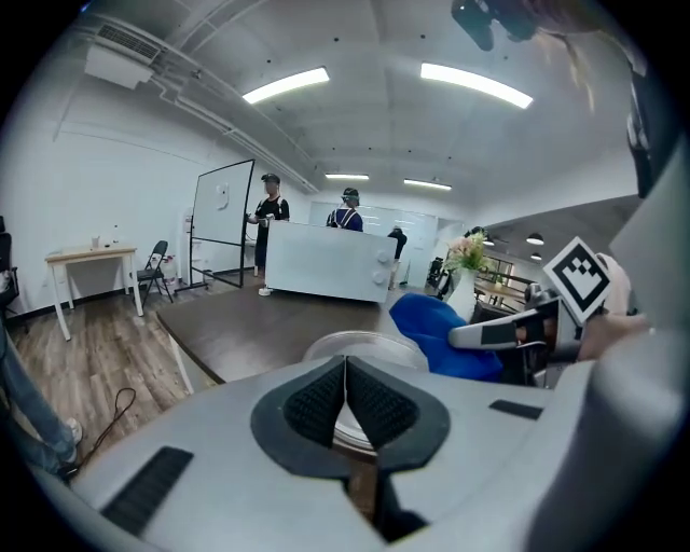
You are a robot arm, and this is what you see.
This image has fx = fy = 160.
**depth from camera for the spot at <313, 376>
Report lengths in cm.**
Roughly 7.9 cm

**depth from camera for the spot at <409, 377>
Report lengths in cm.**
Roughly 7.3 cm

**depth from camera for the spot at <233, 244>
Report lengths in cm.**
Roughly 152.7 cm

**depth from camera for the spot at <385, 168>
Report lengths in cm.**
Roughly 454.3 cm

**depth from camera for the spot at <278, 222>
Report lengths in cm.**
Roughly 51.4 cm

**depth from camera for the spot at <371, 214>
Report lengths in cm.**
Roughly 499.9 cm

